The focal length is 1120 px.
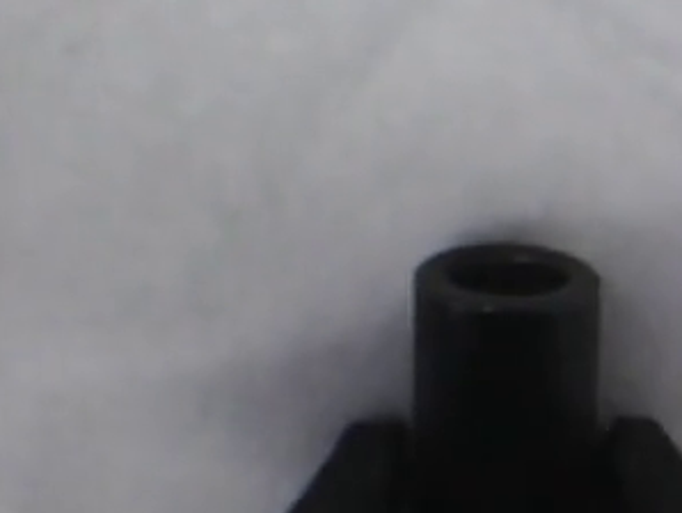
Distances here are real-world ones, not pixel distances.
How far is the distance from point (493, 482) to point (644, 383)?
24mm

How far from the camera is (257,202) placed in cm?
11.0

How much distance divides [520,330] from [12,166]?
0.167 feet

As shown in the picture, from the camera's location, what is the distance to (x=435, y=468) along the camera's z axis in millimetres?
100

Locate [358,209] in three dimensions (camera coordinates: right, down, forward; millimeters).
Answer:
(2, -5, 109)

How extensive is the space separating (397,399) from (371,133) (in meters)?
0.03

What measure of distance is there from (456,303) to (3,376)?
0.05 metres

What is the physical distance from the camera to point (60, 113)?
108 millimetres

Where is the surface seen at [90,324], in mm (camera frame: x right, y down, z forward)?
(-24, 6, 116)

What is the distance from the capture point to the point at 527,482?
3.87 inches

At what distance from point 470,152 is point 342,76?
0.01 meters

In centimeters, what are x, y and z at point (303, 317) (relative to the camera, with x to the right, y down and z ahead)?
(-0.4, 0.6, 11.4)

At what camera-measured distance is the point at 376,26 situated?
0.10 meters

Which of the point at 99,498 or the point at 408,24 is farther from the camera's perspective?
the point at 99,498

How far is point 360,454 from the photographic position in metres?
0.10

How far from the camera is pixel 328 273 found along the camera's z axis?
112mm

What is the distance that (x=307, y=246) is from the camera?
0.364ft

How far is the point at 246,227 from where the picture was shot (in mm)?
111

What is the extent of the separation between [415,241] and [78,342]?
0.04 meters
